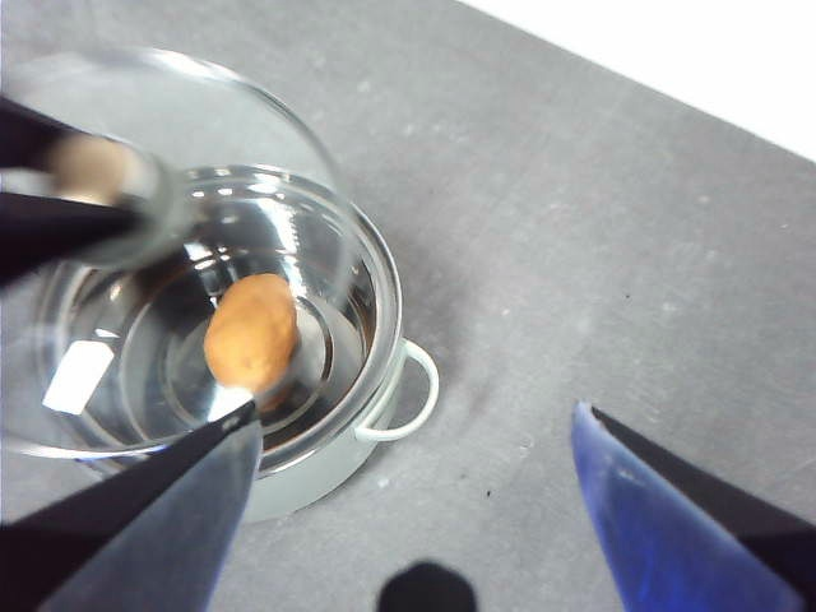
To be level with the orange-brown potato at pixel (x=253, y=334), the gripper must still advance 25.4 cm.
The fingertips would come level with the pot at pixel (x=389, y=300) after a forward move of 25.1 cm.
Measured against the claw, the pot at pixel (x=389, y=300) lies left.
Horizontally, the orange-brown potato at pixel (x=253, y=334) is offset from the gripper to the left.
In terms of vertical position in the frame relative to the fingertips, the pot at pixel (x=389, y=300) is further up.
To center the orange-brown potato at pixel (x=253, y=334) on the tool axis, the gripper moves 11.5 cm to the left and 9.4 cm down.
